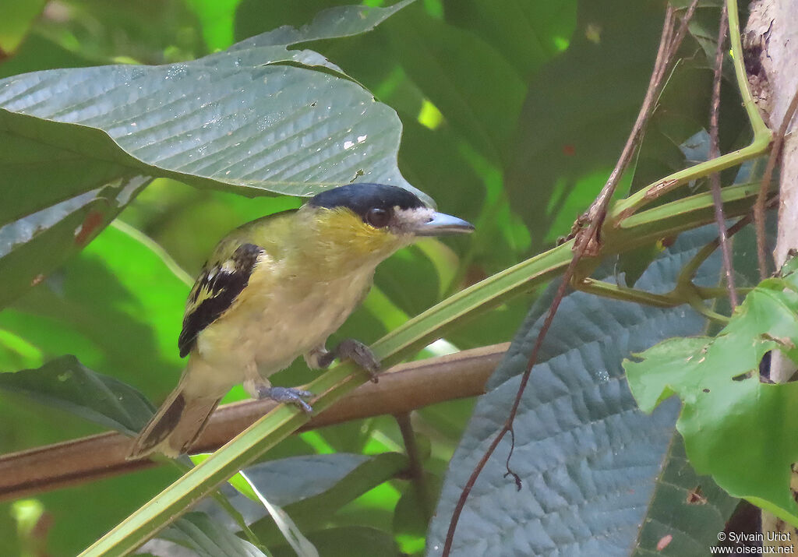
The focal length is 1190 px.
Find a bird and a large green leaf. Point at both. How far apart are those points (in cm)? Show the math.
Bird: pixel (284, 300), depth ≈ 36.5 cm
Large green leaf: pixel (583, 439), depth ≈ 31.5 cm
Gap in the image plane ≈ 9.2 cm
Depth gap = 36.5 − 31.5 = 5.0 cm
Total distance = √(gap in the image plane² + depth gap²) = √(9.2² + 5.0²) = 10.5 cm
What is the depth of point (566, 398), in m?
0.324
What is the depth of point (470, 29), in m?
0.424
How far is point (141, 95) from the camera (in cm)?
29.0
